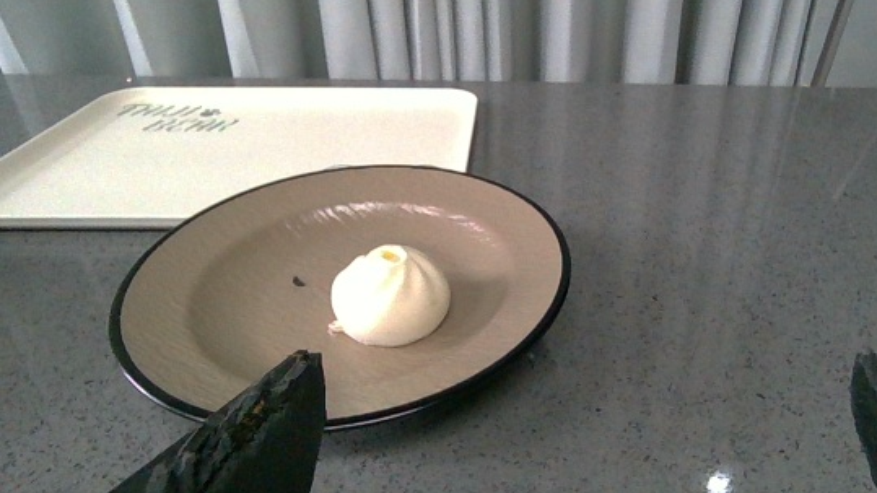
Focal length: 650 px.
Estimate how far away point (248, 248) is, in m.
0.368
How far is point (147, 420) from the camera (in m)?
0.301
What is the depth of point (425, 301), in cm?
31.3
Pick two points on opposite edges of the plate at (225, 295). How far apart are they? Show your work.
True size ≈ 21.1 cm
Edge pixels: (110, 336), (568, 260)
Size in pixels = √((568 - 110)² + (336 - 260)²) = 464 px
